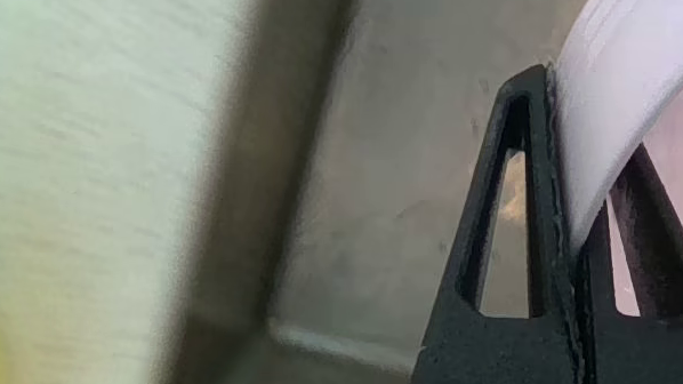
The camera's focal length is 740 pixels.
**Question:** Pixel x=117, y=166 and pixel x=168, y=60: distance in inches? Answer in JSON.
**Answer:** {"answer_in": 1.7}

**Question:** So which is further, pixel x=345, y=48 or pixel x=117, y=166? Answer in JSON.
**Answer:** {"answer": "pixel x=345, y=48"}

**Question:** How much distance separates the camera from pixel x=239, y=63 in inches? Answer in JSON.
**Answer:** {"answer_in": 11.4}

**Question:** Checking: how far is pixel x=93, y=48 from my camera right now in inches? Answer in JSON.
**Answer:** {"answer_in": 11.4}

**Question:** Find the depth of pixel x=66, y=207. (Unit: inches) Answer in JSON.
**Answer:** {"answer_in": 11.8}

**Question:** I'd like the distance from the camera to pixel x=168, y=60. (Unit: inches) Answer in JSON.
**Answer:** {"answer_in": 11.3}

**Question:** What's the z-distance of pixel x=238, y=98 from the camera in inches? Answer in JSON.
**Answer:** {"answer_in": 11.7}

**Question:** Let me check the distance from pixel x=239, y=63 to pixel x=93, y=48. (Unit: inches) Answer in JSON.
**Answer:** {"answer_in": 2.0}

